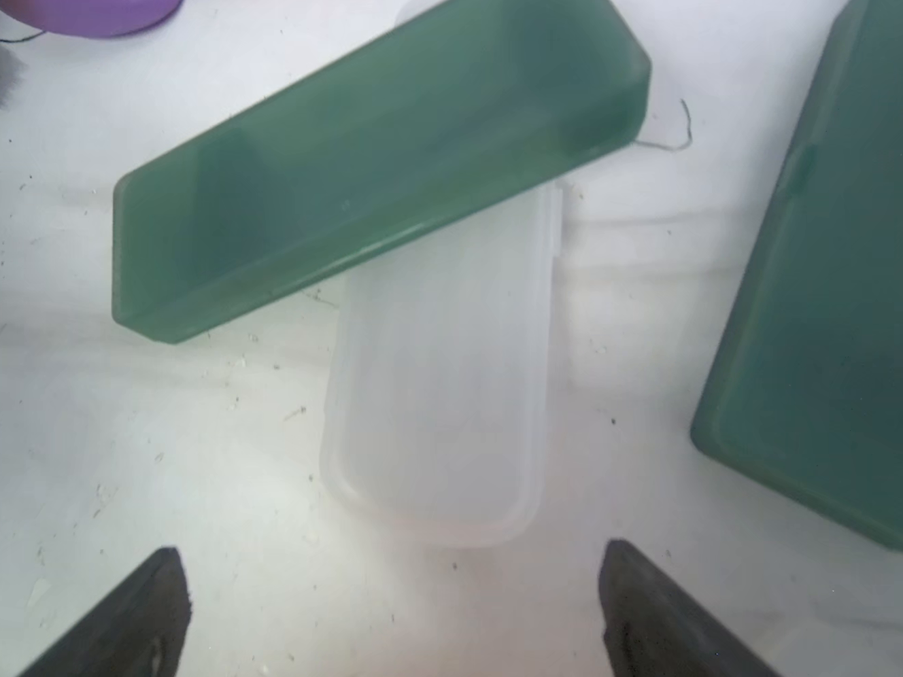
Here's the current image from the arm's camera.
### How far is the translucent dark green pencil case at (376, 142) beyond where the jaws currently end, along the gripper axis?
Around 10.1 centimetres to go.

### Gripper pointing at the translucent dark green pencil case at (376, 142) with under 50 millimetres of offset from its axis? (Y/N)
N.

